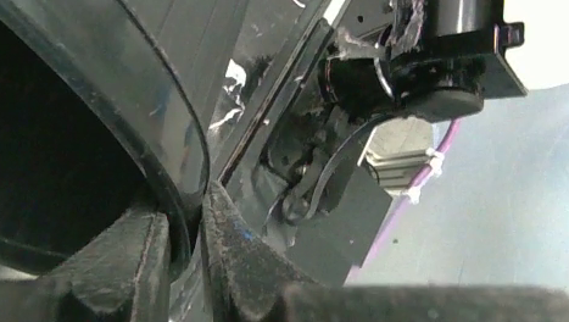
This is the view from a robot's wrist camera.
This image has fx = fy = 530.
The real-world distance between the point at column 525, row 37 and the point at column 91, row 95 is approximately 24.9cm.
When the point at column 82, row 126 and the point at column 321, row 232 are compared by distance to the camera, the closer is the point at column 82, row 126.
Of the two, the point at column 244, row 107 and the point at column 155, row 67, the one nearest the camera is the point at column 155, row 67.
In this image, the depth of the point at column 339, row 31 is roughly 41.9cm.
